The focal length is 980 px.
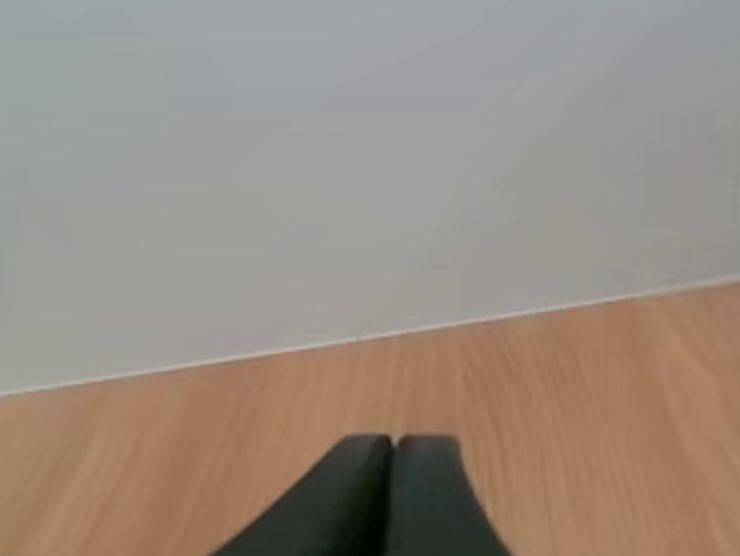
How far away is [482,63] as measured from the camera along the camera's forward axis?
46.3 cm

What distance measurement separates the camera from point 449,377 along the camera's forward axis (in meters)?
0.416

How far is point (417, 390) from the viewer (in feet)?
1.354

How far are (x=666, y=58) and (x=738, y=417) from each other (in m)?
0.188

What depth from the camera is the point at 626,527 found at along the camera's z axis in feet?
1.047

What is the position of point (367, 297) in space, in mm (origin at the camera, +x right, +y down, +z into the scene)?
(0, 10, 517)

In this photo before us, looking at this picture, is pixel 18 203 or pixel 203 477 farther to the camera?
pixel 18 203

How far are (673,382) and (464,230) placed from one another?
0.156m

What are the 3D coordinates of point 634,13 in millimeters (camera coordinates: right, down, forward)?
(125, -125, 443)

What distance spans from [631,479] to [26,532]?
23.0 centimetres

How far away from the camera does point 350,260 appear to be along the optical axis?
51.1 centimetres

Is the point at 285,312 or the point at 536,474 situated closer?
the point at 536,474

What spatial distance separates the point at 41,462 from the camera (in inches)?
17.07

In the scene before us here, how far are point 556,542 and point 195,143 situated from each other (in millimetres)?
274

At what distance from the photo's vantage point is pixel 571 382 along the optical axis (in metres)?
0.393

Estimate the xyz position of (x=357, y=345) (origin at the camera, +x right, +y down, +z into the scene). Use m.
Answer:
(-0.004, 0.030, 0.455)

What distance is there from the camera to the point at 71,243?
52.3 centimetres

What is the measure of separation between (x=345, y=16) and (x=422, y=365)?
0.168m

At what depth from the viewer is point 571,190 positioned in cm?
48.7

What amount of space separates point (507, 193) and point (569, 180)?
32 millimetres
